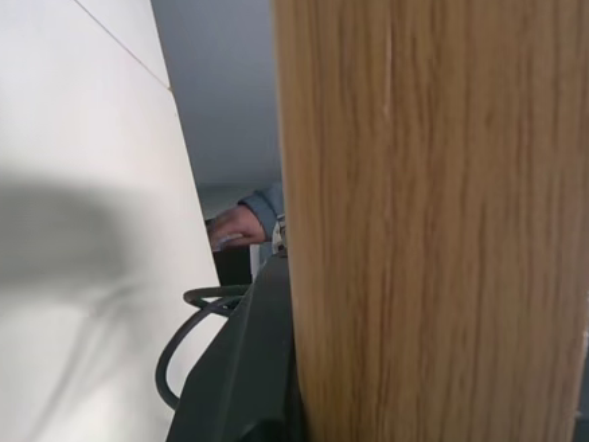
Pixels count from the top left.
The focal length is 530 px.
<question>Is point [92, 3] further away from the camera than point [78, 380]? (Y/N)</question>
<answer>Y</answer>
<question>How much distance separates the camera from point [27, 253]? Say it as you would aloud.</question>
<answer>thirty centimetres</answer>
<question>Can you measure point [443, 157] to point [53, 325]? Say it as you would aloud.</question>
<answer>thirty centimetres</answer>
